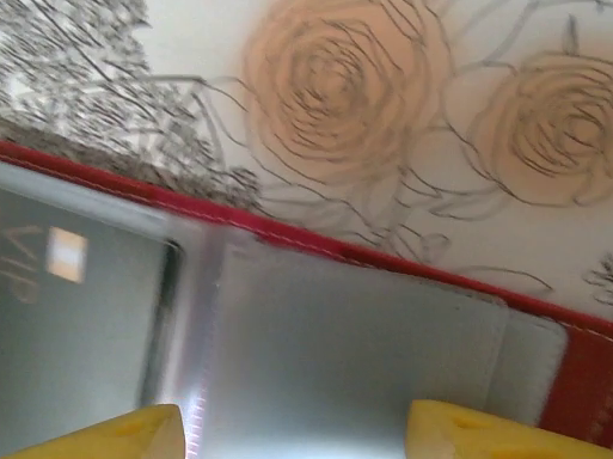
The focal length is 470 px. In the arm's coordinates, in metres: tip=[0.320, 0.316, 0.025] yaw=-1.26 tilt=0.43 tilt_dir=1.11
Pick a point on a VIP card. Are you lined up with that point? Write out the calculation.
VIP card: at (61, 318)
Spot straight below the gripper: (306, 409)
Error right in the image ≈ -0.059 m
Error up in the image ≈ 0.017 m
Image right, in the arm's axes = (cos(yaw), sin(yaw)) = (cos(-1.26), sin(-1.26)) = (0.306, -0.952)
Image up, in the arm's axes = (-sin(yaw), cos(yaw)) = (0.952, 0.306)
Move = error right * image right + error up * image up = -0.059 * (0.306, -0.952) + 0.017 * (0.952, 0.306) = (-0.002, 0.061) m
Target = tip + move = (0.320, 0.316) + (-0.002, 0.061) = (0.318, 0.377) m
Length of the move = sqrt((-0.002)^2 + 0.061^2) = 0.061 m
Lined up (within 0.02 m)? 0.061 >= 0.02, so no
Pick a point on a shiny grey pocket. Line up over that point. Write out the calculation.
Shiny grey pocket: at (348, 342)
Spot straight below the gripper: (306, 409)
Error right in the image ≈ 0.008 m
Error up in the image ≈ 0.016 m
Image right, in the arm's axes = (cos(yaw), sin(yaw)) = (cos(-1.26), sin(-1.26)) = (0.306, -0.952)
Image up, in the arm's axes = (-sin(yaw), cos(yaw)) = (0.952, 0.306)
Move = error right * image right + error up * image up = 0.008 * (0.306, -0.952) + 0.016 * (0.952, 0.306) = (0.018, -0.003) m
Target = tip + move = (0.320, 0.316) + (0.018, -0.003) = (0.338, 0.313) m
Length of the move = sqrt(0.018^2 + (-0.003)^2) = 0.018 m
Lined up before moving (within 0.02 m)? 0.018 < 0.02, so yes
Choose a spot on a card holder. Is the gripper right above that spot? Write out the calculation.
Card holder: at (605, 378)
Spot straight below the gripper: (306, 409)
Error right in the image ≈ 0.056 m
Error up in the image ≈ 0.011 m
Image right, in the arm's axes = (cos(yaw), sin(yaw)) = (cos(-1.26), sin(-1.26)) = (0.306, -0.952)
Image up, in the arm's axes = (-sin(yaw), cos(yaw)) = (0.952, 0.306)
Move = error right * image right + error up * image up = 0.056 * (0.306, -0.952) + 0.011 * (0.952, 0.306) = (0.028, -0.050) m
Target = tip + move = (0.320, 0.316) + (0.028, -0.050) = (0.348, 0.266) m
Length of the move = sqrt(0.028^2 + (-0.050)^2) = 0.057 m
Lined up (within 0.02 m)? 0.057 >= 0.02, so no
